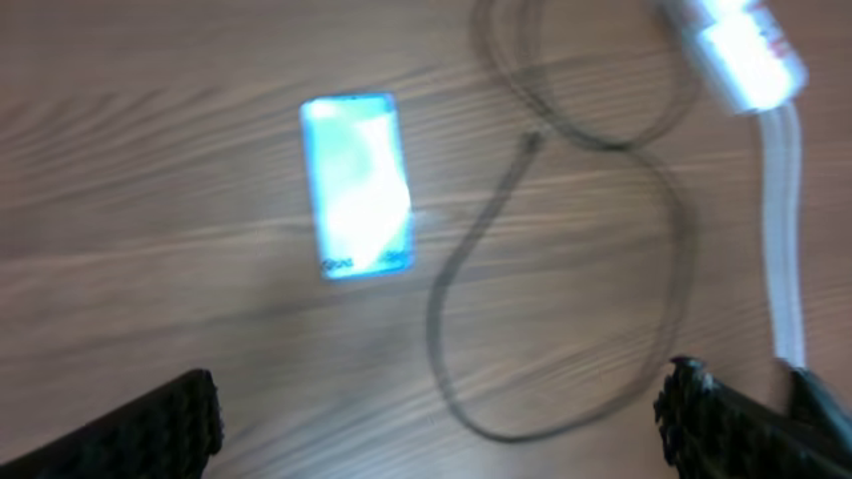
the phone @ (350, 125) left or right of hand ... left
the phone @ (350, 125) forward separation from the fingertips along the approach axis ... 0.314m
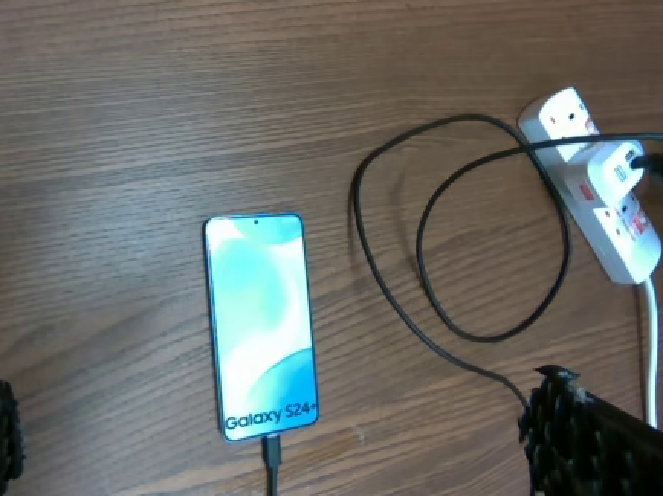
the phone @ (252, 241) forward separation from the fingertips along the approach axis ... 0.249m
